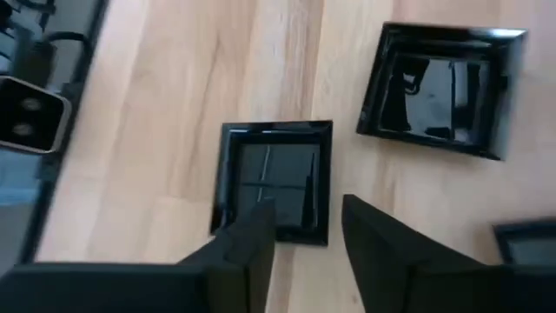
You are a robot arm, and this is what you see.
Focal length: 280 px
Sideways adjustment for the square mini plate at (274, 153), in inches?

left: 0.5 in

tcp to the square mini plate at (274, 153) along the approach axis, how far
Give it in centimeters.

5.2 cm

